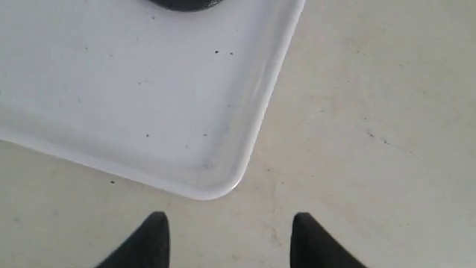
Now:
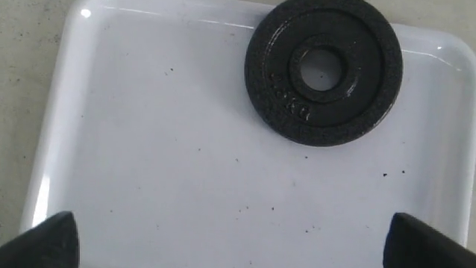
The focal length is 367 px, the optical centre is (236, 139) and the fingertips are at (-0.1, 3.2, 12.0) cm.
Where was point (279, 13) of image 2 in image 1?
out of view
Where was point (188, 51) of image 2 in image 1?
out of view
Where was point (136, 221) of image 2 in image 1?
out of view
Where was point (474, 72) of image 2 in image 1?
out of view
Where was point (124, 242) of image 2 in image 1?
out of view
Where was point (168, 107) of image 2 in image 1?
out of view
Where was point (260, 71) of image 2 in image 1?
out of view
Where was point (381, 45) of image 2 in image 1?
out of view
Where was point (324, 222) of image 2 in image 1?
[156, 79]
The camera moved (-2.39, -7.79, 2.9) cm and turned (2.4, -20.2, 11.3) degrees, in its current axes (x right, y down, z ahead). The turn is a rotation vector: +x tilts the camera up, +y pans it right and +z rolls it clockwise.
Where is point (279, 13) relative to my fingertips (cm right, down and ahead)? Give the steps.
In image 1: out of view, so can't triangulate
Depth by eye ≈ 21.5 cm
Right of the camera = (x - centre x) · depth / focal length = (279 - 236) · 21.5 / 367 = 2.5 cm
Down from the camera = (y - centre y) · depth / focal length = (13 - 139) · 21.5 / 367 = -7.4 cm
Offset = (right, down, depth) - fingertips = (2.5, -7.4, 21.5) - (-0.1, 3.2, 12.0) = (2.6, -10.6, 9.5) cm
If I closed now, would that point be between the fingertips? no
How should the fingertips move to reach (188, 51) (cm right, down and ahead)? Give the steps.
In image 1: out of view, so can't triangulate
Depth by eye ≈ 23.9 cm
Right of the camera = (x - centre x) · depth / focal length = (188 - 236) · 23.9 / 367 = -3.1 cm
Down from the camera = (y - centre y) · depth / focal length = (51 - 139) · 23.9 / 367 = -5.7 cm
Offset = (right, down, depth) - fingertips = (-3.1, -5.7, 23.9) - (-0.1, 3.2, 12.0) = (-3.0, -8.9, 11.9) cm
If I closed now, would that point be between the fingertips? no
